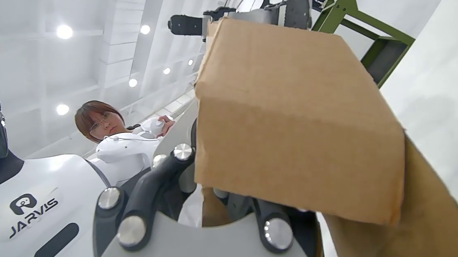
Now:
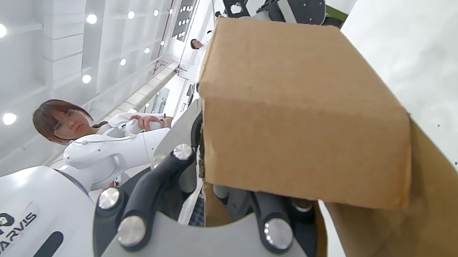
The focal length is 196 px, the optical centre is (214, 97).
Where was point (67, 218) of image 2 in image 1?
[86, 211]
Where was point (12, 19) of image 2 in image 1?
[79, 24]
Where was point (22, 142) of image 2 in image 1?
[70, 132]
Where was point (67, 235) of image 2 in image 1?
[82, 228]
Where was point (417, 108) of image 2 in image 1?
out of view
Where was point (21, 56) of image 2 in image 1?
[81, 56]
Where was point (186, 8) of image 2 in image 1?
hidden
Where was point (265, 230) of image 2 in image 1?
on the gripper
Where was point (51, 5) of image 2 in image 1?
[113, 14]
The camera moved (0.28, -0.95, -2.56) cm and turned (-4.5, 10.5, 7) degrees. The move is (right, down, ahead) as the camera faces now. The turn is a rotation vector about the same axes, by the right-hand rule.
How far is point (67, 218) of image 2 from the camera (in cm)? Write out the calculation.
Match in image 1: (86, 211)
Lens distortion: too large to triangulate
Depth ≈ 31.9 cm
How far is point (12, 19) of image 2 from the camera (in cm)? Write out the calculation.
Match in image 1: (79, 24)
Lens distortion: too large to triangulate
Depth ≈ 283.0 cm
